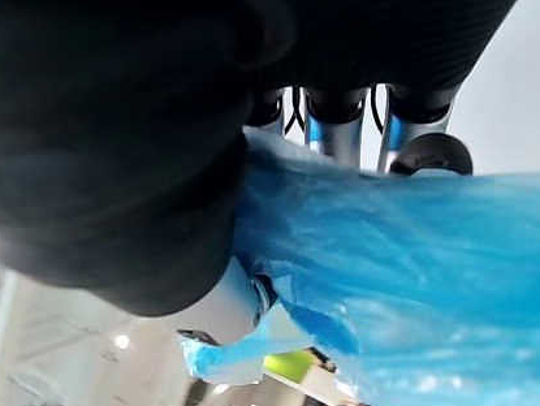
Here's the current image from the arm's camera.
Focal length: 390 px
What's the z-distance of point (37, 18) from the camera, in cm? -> Approximately 4.5 cm.
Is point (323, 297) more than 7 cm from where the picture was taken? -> Yes.
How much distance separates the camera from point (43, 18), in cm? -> Approximately 4.5 cm.
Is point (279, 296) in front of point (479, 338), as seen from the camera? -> No.
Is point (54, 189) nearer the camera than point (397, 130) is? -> Yes.
